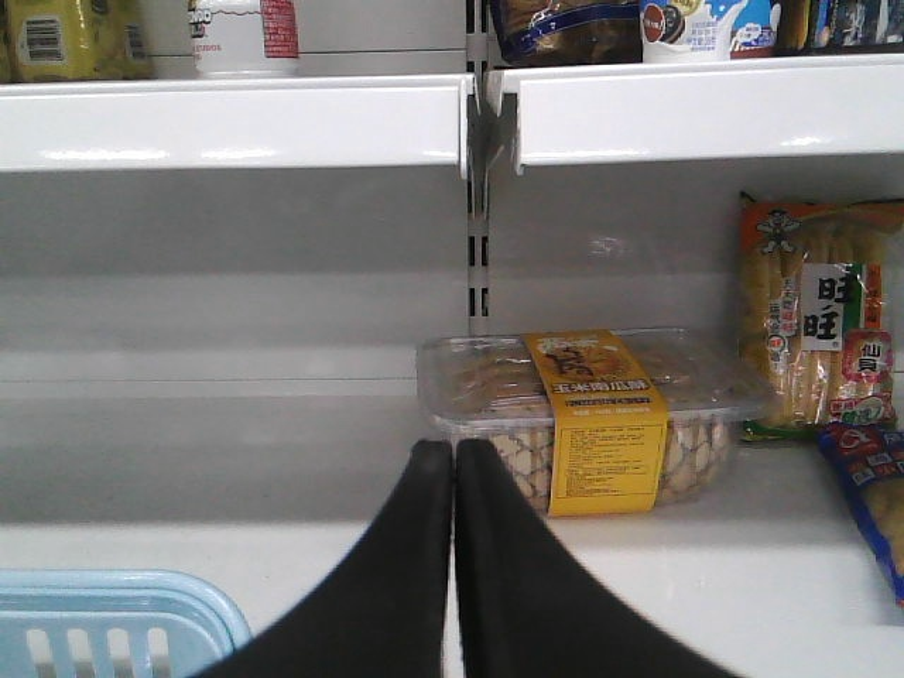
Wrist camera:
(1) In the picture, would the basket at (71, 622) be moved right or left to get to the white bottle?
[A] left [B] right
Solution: B
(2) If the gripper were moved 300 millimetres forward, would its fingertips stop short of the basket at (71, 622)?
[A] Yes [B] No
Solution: B
